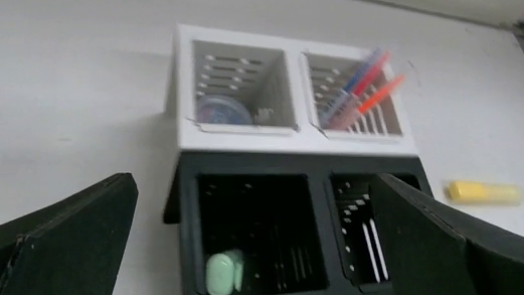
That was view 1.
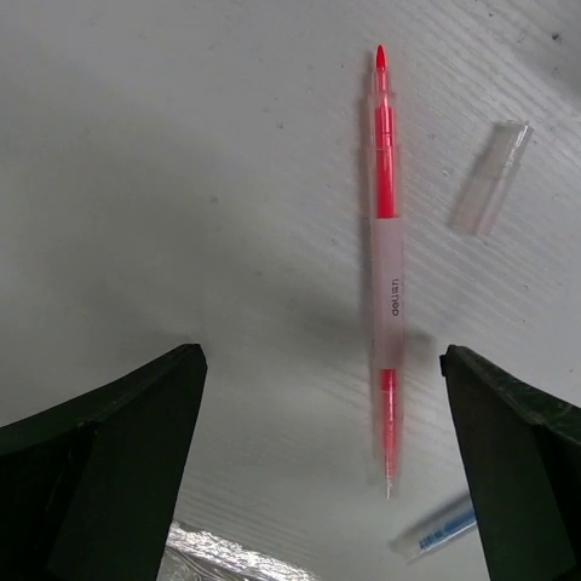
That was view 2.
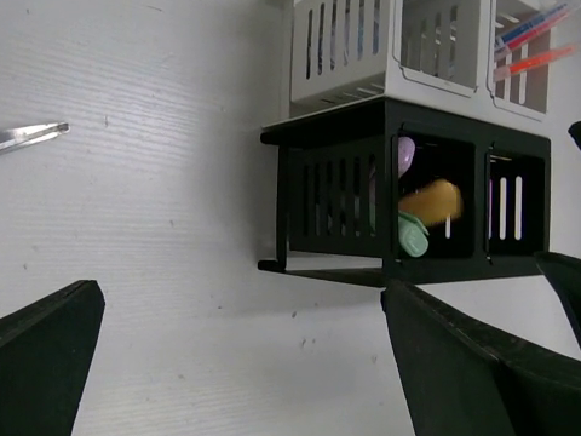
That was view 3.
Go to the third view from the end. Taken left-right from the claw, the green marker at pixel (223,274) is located 1.9 cm to the left.
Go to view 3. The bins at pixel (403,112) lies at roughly 27.4 cm from the camera.
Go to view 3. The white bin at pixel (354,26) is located 22.1 cm from the end effector's fingertips.
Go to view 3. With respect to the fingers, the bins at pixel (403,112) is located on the right.
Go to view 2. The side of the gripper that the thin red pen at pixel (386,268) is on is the right.
